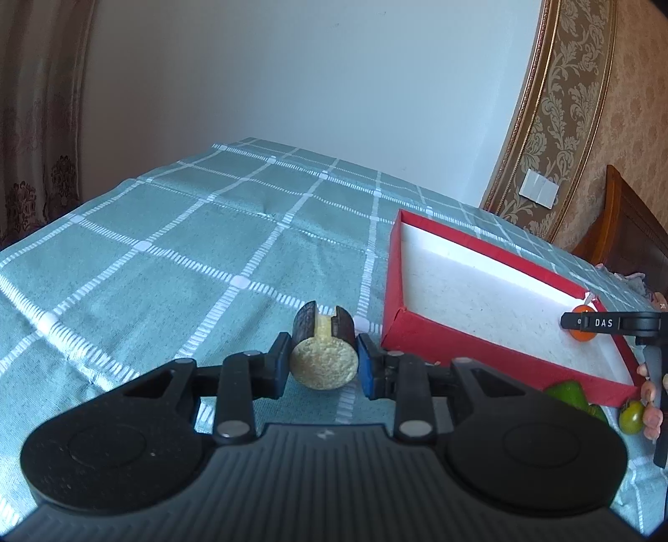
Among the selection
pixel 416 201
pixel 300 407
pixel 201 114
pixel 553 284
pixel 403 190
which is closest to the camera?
pixel 300 407

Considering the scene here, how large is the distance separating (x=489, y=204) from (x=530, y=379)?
78.4 centimetres

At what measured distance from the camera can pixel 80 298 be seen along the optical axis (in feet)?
0.51

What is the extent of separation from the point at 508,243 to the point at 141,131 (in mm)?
946

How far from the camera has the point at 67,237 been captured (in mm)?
198

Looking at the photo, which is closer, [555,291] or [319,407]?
[319,407]

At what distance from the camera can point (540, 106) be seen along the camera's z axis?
2.212 feet

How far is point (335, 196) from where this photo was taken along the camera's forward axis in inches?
16.85

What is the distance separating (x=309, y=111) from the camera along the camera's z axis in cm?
74.9

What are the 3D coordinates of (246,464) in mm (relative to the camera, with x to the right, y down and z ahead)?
(-15, 38, 48)

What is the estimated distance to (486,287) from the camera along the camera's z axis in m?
0.31

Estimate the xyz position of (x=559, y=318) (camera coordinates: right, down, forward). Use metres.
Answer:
(0.288, 0.068, 0.299)

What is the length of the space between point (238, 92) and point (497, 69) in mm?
749

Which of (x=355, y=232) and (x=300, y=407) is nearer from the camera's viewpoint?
(x=300, y=407)

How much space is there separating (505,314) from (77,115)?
107.7cm

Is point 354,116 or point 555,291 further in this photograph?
point 354,116

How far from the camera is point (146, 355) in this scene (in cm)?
14.2

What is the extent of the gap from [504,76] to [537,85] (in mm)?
106

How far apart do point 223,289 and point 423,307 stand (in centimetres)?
15.7

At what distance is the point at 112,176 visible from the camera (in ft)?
2.51

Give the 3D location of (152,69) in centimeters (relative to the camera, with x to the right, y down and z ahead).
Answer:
(-46.9, -53.0, 62.7)

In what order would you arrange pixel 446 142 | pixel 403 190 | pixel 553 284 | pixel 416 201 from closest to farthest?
pixel 553 284 → pixel 416 201 → pixel 403 190 → pixel 446 142

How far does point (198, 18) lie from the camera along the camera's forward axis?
0.57 meters
